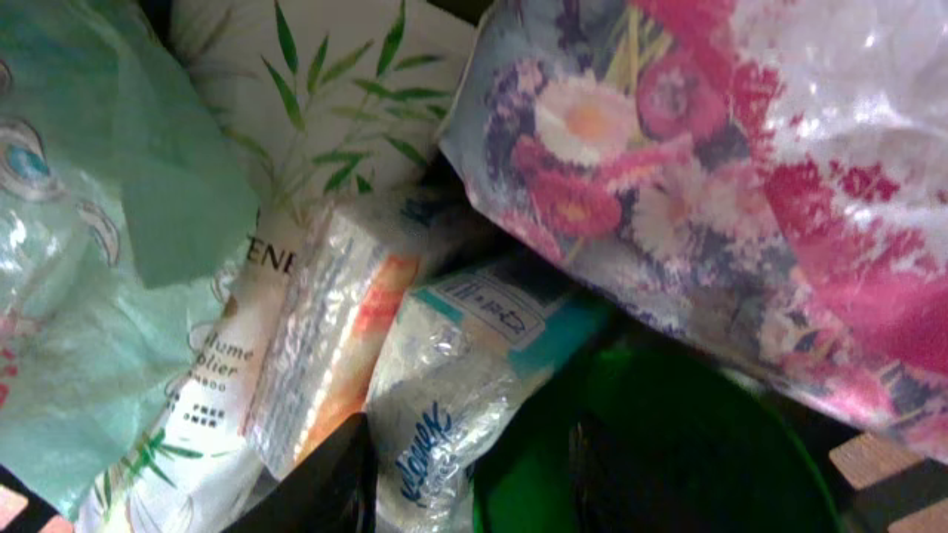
The lateral shift required before the jaws line up with the pale green packet is 5.3 cm to the left.
In the gripper's camera frame, the direction toward the pale green packet is up.
